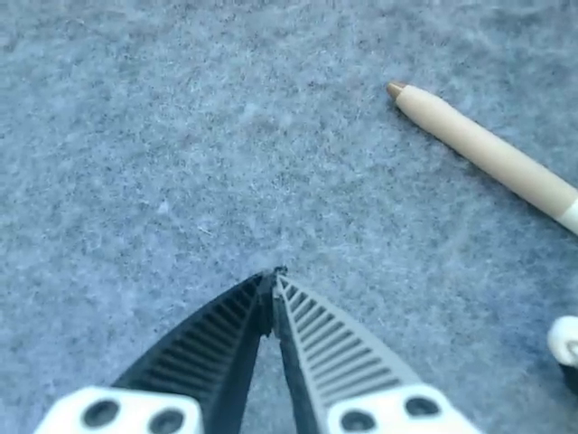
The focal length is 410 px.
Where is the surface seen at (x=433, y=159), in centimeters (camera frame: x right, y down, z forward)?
(4.9, -1.9, 13.9)

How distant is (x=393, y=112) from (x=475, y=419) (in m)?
0.10

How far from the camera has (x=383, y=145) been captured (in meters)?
0.14

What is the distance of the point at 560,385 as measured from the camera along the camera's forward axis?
4.97 inches

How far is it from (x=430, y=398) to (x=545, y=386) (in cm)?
7.8

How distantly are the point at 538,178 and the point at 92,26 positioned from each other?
0.595ft

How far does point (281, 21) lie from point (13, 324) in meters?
0.16

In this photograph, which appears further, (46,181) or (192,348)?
(46,181)

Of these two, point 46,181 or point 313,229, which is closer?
point 313,229

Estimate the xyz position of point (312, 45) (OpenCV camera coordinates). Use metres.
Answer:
(0.009, -0.063, 0.153)

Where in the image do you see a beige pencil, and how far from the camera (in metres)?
[488, 150], 0.130 metres

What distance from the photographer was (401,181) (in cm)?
14.1

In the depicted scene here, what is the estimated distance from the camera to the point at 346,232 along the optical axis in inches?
5.63

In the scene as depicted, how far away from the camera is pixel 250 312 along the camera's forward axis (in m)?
0.11

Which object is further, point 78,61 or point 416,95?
point 78,61

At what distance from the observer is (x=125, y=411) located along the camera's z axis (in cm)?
7.1

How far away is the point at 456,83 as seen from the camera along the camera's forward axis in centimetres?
14.0

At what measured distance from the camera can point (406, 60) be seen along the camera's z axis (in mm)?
145
